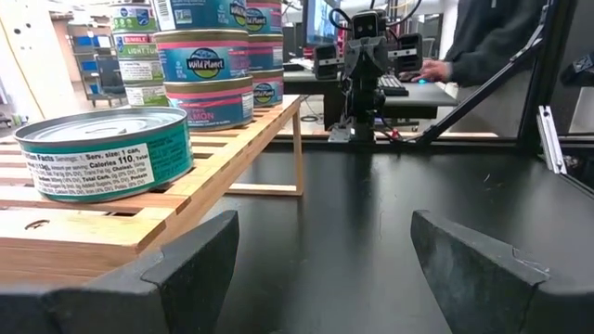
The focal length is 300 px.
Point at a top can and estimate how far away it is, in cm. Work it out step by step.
Position in the image: (200, 14)
Edge pixels: (156, 15), (245, 15)
Size in the image = 245 - 156 = 89 px
Physical size ≈ 7.6 cm
Depth = focal length * physical size / size in the image = 300 * 7.6 / 89 = 25.6 cm
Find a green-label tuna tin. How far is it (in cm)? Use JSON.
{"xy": [106, 154], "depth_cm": 14.5}
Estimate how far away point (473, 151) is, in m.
0.664
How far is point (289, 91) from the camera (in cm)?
108.5
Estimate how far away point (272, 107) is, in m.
0.388
